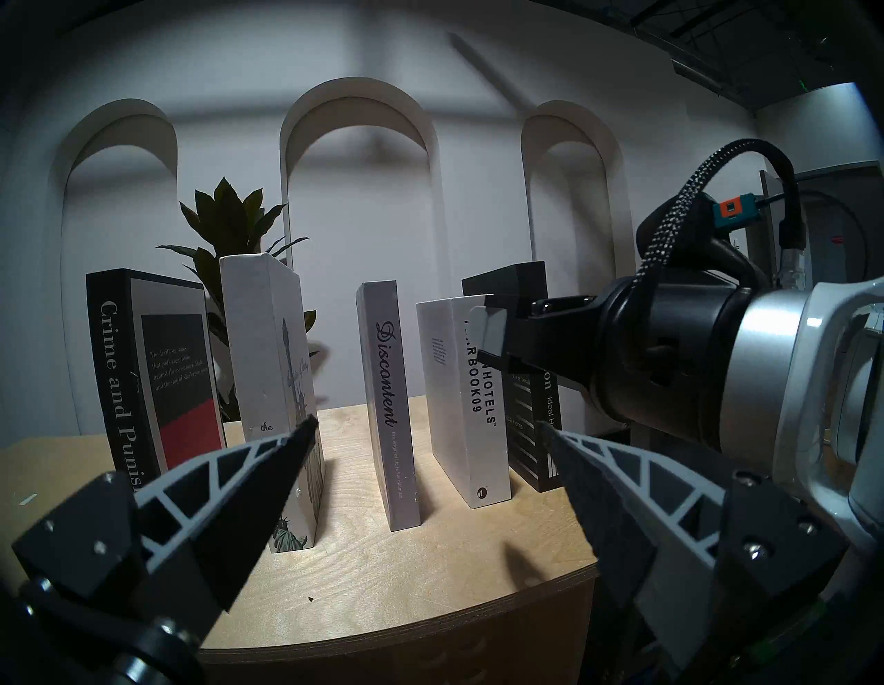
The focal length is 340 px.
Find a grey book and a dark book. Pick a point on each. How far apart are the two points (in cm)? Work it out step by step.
Grey book: at (375, 298), depth ≈ 29.4 cm
Dark book: at (149, 327), depth ≈ 27.0 cm
Gap in the image plane ≈ 20.6 cm
Depth gap = 29.4 - 27.0 = 2.4 cm
Distance = √(gap in the image plane² + depth gap²) = √(20.6² + 2.4²) = 20.7 cm
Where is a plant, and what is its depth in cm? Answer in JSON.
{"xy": [234, 224], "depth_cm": 120.0}
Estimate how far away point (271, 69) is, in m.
1.435
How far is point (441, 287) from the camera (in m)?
1.898
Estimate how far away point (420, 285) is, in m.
1.886
